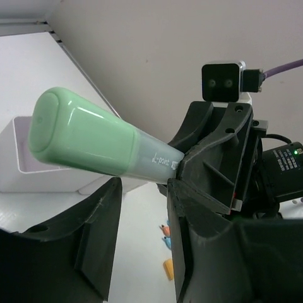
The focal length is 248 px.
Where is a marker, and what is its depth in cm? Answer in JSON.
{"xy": [84, 139], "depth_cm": 9.4}
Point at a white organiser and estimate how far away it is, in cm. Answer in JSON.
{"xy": [9, 166], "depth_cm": 33.9}
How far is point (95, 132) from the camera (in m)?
0.10
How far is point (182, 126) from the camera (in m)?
0.22
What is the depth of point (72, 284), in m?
0.07
